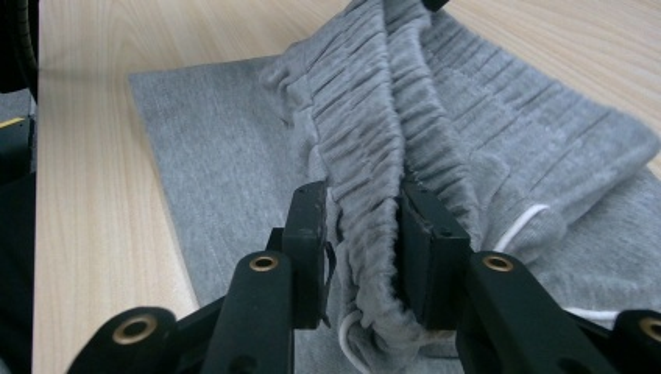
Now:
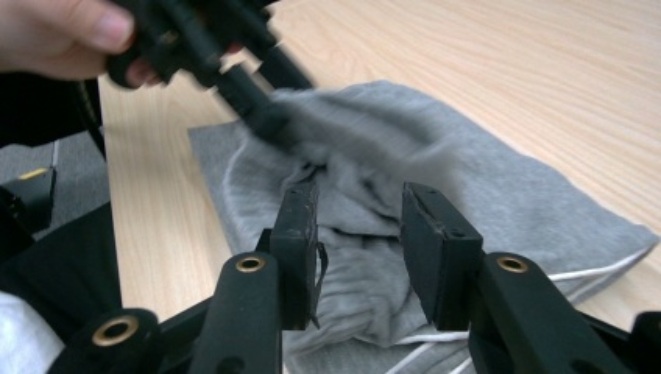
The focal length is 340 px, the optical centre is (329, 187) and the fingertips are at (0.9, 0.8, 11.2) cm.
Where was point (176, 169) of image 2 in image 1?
[121, 123]
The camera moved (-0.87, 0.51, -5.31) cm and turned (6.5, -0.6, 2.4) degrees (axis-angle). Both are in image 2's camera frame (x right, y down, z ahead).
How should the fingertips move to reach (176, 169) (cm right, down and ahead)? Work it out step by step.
Same point in image 1: (121, 123)
Lens distortion: small
Without the rotation = (121, 123) rotated by (-6.5, 0.6, -2.4) degrees = (127, 171)
Parallax in x = 127 - 176 = -49 px
Pixels from centre = 127 - 329 = -202 px
Depth = (focal length × move right - pixels from centre × move ahead) / parallax = (340 × (-0.87) - (-202) × (-5.31)) / (-49) = (-295.8 - 1072.62) / (-49) = -1368.42 / (-49) = 27.9 cm
Right of the camera = (x - centre x) × depth / focal length = (176 - 329) × 27.9 / 340 = -12.6 cm
Down from the camera = (y - centre y) × depth / focal length = (169 - 187) × 27.9 / 340 = -1.5 cm
From the fingertips = (right, down, depth) - fingertips = (-12.6, -1.5, 27.9) - (0.9, 0.8, 11.2) = (-13.5, -2.3, 16.7) cm
Between the fingers? no
